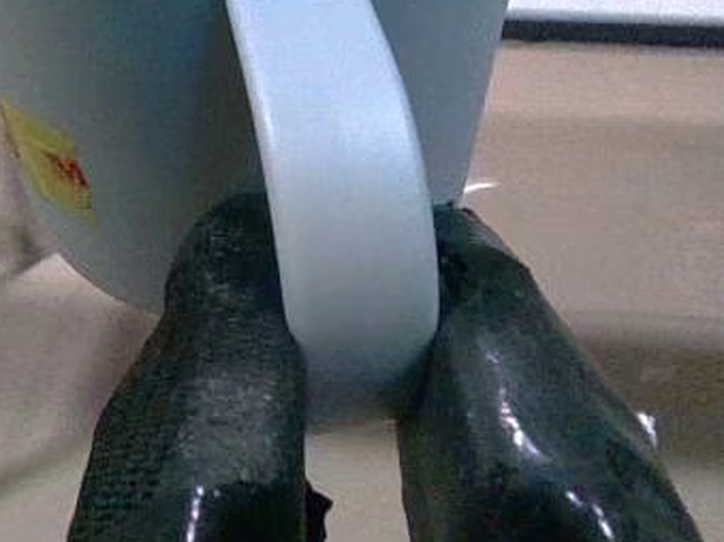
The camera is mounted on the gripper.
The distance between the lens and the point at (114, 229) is 0.113m.
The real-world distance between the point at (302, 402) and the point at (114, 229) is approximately 0.058m.
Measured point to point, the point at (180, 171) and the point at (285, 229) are 0.041m apart.
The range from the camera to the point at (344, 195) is 0.065m.
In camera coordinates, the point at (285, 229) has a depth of 0.065m.
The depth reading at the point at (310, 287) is 0.065m.
